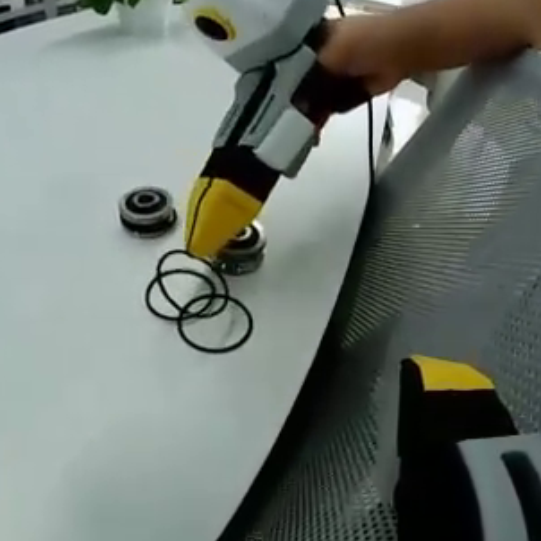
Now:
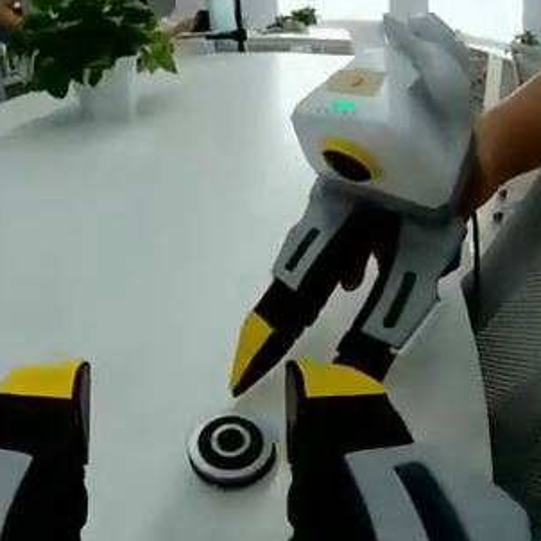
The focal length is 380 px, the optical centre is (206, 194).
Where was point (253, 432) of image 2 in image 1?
[161, 196]
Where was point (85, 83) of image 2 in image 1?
[125, 4]
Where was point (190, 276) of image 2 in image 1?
[165, 131]
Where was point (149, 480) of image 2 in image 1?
[92, 225]
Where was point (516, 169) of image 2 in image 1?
[405, 71]
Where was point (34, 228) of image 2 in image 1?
[64, 99]
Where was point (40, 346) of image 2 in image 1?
[50, 158]
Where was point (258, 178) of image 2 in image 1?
hidden
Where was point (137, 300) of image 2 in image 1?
[123, 139]
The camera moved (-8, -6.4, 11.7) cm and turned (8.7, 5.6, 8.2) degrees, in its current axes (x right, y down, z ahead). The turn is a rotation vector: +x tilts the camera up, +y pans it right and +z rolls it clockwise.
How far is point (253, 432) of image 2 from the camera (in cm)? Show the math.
Match in image 1: (161, 196)
Lens distortion: too large to triangulate
Depth by eye ≈ 15.9 cm
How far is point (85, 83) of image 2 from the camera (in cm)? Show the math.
Match in image 1: (125, 4)
Lens distortion: too large to triangulate
Depth by eye ≈ 73.3 cm
